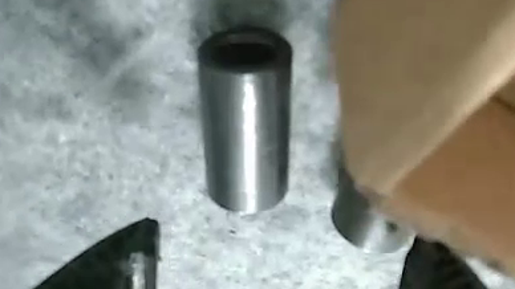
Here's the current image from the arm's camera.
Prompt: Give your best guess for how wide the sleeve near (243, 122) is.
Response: about 1.8 centimetres

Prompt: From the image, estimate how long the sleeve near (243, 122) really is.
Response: about 4.0 centimetres

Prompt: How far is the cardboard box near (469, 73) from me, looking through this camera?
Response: about 6.7 centimetres

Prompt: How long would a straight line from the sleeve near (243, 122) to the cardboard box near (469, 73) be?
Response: about 5.3 centimetres

